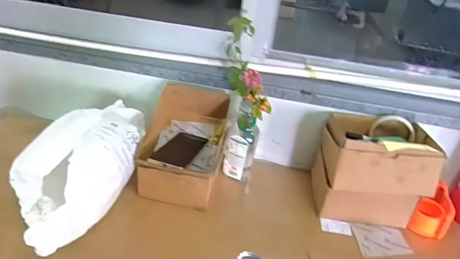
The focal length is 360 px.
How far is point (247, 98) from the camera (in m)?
0.710
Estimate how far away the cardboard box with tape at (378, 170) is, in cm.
75.8
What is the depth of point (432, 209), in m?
0.749
